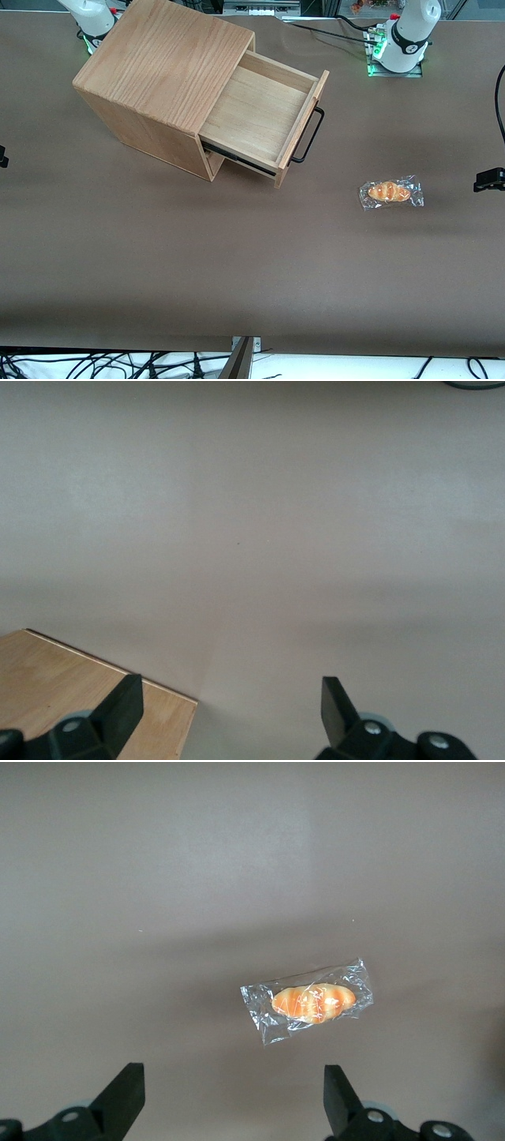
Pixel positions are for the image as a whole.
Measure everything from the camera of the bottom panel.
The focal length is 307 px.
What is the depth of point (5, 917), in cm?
45.8
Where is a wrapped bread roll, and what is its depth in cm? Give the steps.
Location: (311, 1001)
Edge pixels: (274, 1010), (355, 997)
Span in pixels = √((355 − 274)² + (1010 − 997)²) = 82 px
True span ≈ 12.9 cm
Depth = focal length × true span / span in pixels = 307 × 12.9 / 82 = 48.3 cm
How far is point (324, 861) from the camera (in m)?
0.461
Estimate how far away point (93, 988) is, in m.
0.488
